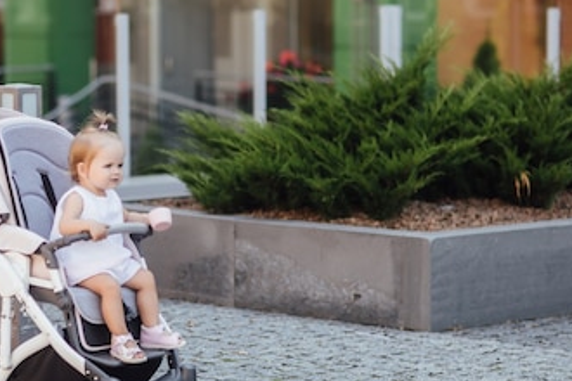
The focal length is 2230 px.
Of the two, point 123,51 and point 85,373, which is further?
point 123,51

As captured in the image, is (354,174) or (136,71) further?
(136,71)

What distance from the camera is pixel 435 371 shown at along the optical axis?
10.5 m

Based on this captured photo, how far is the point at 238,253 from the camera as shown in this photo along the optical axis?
41.6 ft

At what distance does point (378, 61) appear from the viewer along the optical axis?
14.2 m

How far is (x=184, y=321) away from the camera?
1217 centimetres

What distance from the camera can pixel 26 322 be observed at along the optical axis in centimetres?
1095

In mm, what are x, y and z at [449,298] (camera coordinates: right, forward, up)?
(868, 11865, -575)

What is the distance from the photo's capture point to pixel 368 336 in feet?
38.2

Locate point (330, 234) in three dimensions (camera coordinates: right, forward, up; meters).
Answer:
(0.24, 12.19, -0.24)

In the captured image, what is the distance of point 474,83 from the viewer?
1468 cm

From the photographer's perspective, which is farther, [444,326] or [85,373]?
[444,326]

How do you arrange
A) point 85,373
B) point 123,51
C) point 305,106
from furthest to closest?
point 123,51, point 305,106, point 85,373

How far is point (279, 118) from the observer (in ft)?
45.2

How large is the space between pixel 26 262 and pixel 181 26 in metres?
14.0

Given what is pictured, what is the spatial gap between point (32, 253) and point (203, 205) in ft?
17.6

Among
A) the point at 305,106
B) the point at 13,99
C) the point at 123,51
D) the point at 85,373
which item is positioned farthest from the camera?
the point at 123,51

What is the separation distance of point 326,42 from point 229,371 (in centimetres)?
1232

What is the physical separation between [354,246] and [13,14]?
10343mm

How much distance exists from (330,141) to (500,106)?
3.64 feet

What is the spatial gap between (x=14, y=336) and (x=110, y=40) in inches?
450

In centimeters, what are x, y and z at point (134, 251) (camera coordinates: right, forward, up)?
(-56, 815, -23)

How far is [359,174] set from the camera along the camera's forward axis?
1251cm
